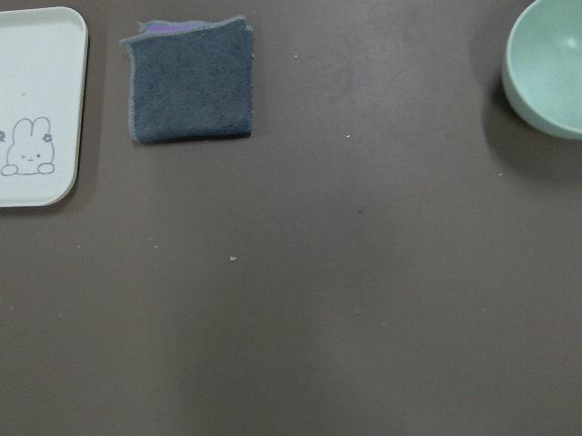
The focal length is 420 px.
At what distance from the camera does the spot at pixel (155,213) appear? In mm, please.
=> 414 mm
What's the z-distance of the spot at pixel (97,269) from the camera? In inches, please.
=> 16.1 in
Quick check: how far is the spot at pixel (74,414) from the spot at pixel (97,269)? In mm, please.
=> 135 mm
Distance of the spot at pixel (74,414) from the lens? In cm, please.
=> 38.8 cm
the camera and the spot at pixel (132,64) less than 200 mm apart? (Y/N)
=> N
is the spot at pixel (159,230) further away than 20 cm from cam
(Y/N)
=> Y
